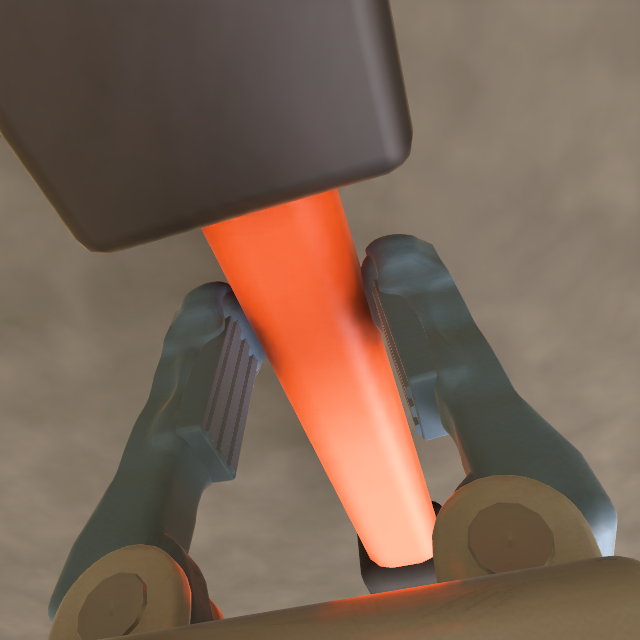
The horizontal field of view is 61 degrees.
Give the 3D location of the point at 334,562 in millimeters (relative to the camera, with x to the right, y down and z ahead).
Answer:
(10, 160, 357)

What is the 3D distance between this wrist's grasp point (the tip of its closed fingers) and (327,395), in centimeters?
2.2

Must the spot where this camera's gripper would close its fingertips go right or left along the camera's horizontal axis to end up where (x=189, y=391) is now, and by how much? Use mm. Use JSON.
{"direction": "left", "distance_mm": 22}

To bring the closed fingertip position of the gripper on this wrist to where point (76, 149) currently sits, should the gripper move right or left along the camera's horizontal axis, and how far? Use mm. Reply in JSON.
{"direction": "left", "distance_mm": 31}

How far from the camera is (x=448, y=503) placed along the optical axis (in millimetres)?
67

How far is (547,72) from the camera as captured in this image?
0.562 feet

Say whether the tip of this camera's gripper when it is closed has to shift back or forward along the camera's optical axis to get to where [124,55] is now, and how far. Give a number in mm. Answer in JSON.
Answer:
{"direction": "back", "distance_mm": 58}

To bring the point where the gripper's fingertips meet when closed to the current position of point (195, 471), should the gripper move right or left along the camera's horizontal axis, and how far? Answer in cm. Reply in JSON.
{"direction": "left", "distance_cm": 2.0}

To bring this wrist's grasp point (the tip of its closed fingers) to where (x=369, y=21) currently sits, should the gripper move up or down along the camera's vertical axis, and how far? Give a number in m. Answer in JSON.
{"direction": "up", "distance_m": 0.032}

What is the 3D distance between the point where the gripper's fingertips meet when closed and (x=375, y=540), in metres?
0.090

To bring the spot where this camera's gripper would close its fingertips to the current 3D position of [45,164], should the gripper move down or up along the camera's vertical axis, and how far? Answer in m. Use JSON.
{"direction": "up", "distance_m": 0.017}

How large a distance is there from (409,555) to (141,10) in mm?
170

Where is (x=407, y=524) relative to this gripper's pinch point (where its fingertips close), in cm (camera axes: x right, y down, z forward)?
(2.9, 6.6, 4.2)

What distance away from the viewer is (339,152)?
74 mm

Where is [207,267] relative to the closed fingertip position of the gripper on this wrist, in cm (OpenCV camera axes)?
(-4.2, -1.7, 8.9)

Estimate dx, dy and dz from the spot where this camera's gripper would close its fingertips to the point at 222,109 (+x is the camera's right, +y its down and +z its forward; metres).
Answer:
(-0.010, -0.023, -0.053)

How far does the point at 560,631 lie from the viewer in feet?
0.133

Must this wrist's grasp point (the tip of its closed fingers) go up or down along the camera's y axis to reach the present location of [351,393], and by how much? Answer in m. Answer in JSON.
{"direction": "down", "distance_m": 0.021}

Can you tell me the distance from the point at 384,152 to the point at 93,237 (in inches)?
1.77
